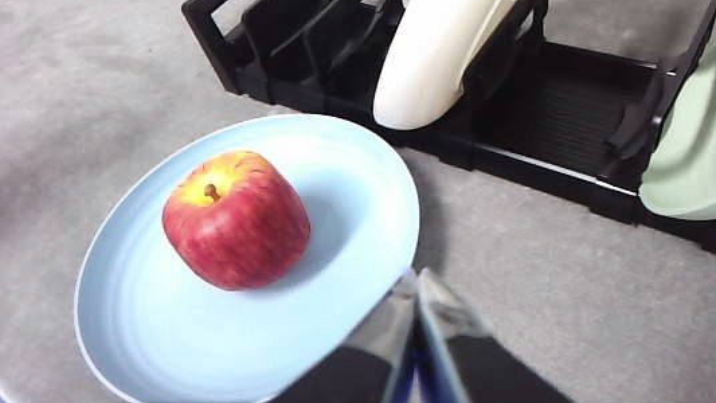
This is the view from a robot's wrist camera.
To grasp the apple, what opening width is needed? Approximately 7.3 centimetres
Guess how far the plate is from the lens. Approximately 37.8 centimetres
Please tell me the depth of the apple as seen from the camera. Approximately 29.9 centimetres
